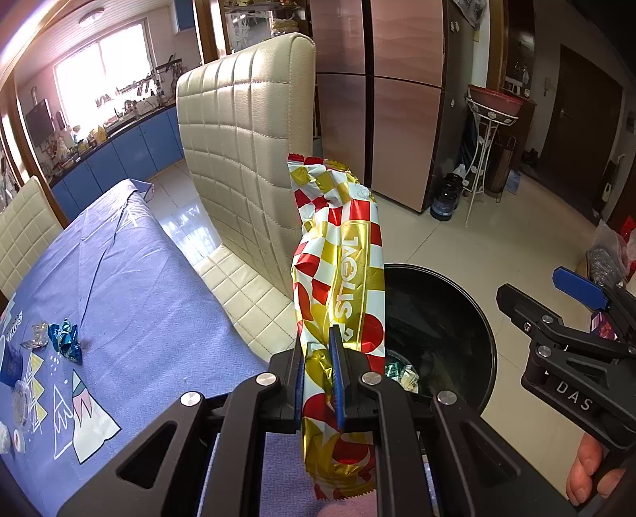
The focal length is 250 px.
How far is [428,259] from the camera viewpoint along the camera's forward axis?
1171mm

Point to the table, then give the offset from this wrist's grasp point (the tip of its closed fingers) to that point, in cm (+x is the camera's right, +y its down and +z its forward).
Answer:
[139,286], offset (-19.3, -1.7, 8.3)

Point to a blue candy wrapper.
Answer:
(66, 341)

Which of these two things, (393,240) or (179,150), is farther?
(179,150)

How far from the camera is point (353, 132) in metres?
1.331

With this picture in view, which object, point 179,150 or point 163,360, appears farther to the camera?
point 179,150

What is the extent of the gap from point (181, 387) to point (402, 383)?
13.94 inches

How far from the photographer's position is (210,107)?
31.8 centimetres

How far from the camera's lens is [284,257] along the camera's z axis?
1.287ft

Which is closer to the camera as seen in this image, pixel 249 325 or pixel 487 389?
pixel 487 389

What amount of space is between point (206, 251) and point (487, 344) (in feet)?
4.834

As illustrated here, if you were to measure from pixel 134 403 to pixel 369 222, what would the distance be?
0.222m

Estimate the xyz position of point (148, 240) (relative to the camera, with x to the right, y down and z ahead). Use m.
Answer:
(-0.225, -0.039, 0.265)

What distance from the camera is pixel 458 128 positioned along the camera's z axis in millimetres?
1168

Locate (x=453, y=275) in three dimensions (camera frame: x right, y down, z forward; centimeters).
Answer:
(67.8, 2.4, 109.2)

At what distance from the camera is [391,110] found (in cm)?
105.2

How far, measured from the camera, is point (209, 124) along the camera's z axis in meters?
0.347

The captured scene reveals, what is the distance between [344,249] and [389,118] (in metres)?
1.307

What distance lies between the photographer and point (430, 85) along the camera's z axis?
0.803 metres
